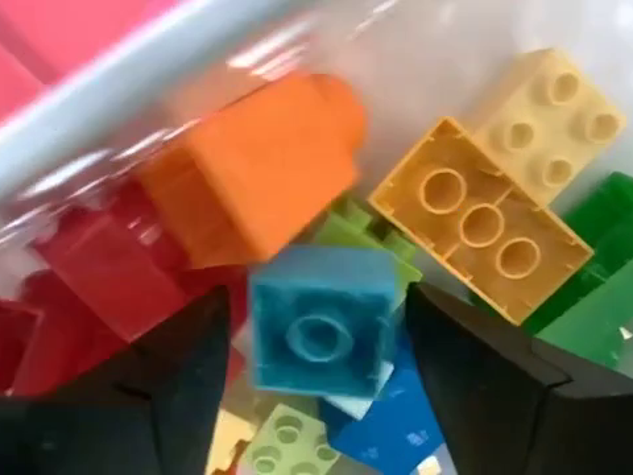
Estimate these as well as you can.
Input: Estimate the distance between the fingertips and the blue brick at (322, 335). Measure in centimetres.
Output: approximately 0.9 cm
